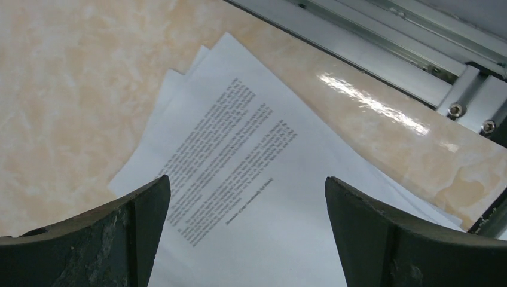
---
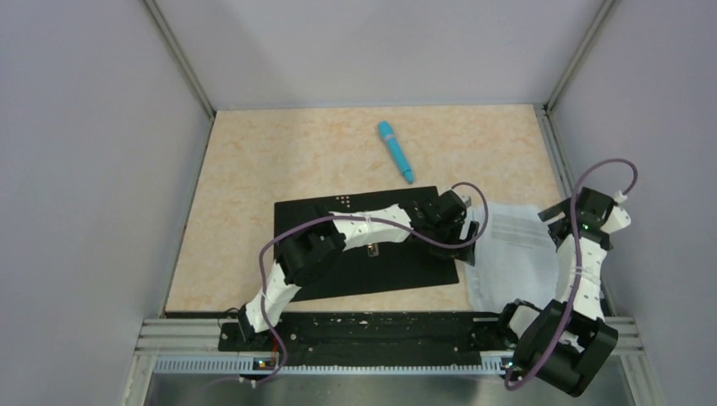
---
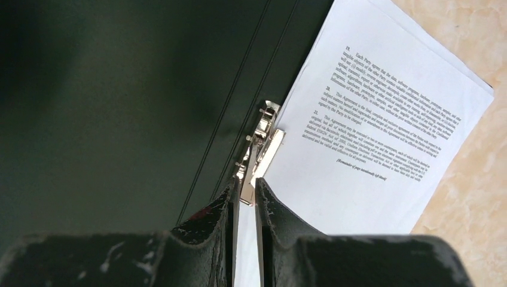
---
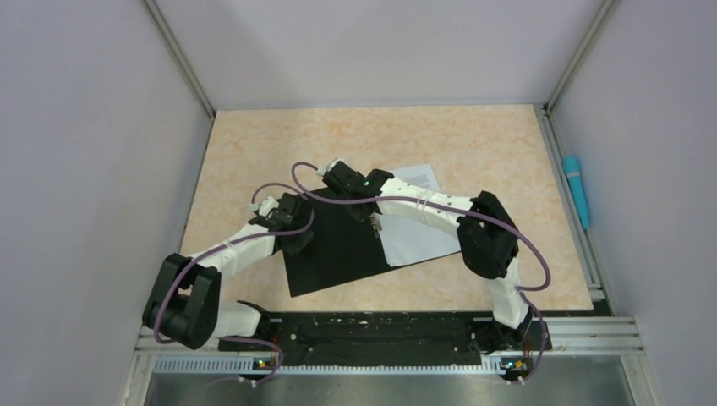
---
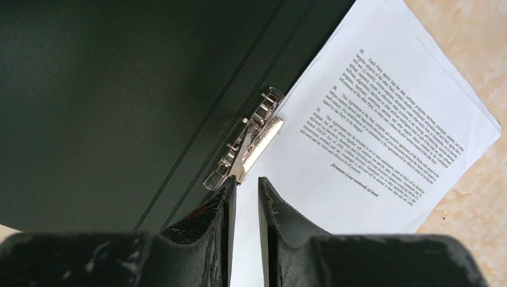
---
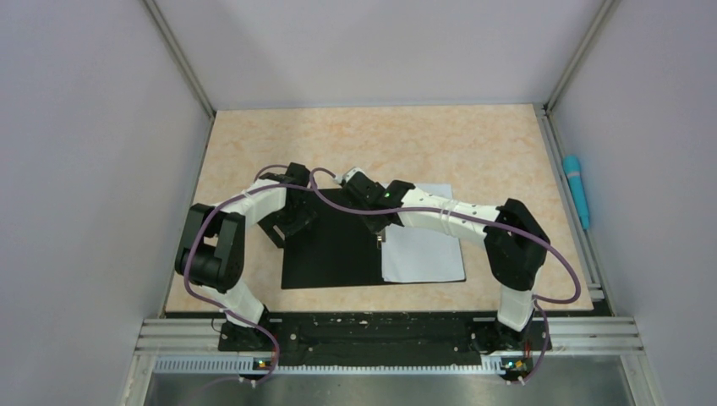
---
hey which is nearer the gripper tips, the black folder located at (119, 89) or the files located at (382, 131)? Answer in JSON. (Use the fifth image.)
{"value": "black folder"}
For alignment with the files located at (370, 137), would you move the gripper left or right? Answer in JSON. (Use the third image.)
{"value": "right"}
